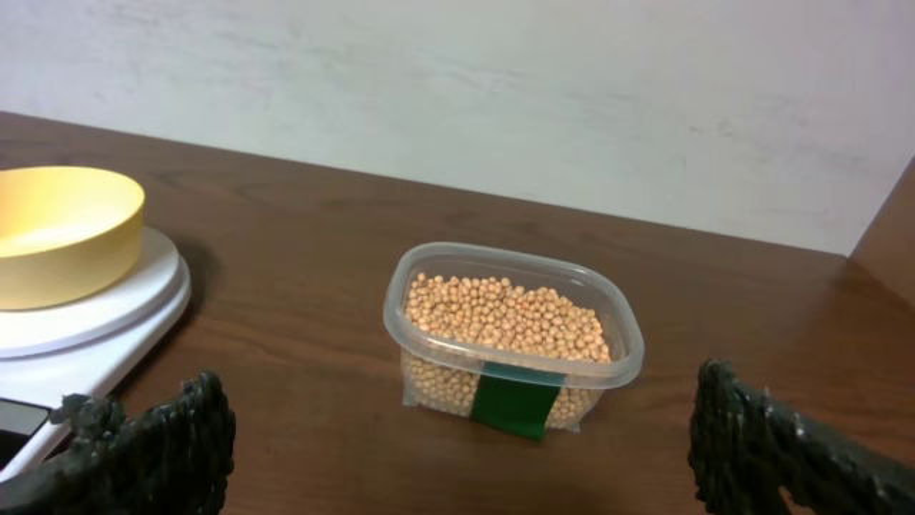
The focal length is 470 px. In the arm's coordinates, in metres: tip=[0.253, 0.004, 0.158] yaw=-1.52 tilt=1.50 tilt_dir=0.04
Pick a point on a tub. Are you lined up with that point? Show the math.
Tub: at (616, 364)
Spot straight below the gripper: below the picture
Gap right in the picture ≈ 0.105 m
Gap up in the picture ≈ 0.132 m
Picture right, in the arm's axes = (cos(yaw), sin(yaw)) = (cos(-1.52), sin(-1.52)) = (0.051, -0.999)
Picture up, in the arm's axes = (-sin(yaw), cos(yaw)) = (0.999, 0.051)
Move = gap right × picture right + gap up × picture up = 0.105 × (0.051, -0.999) + 0.132 × (0.999, 0.051) = (0.137, -0.098) m
Target = tip + move = (0.253, 0.004) + (0.137, -0.098) = (0.390, -0.094) m
Length of the move = √(0.137² + (-0.098)²) = 0.168 m
Lined up (within 0.02 m)? 0.168 ≥ 0.02, so no
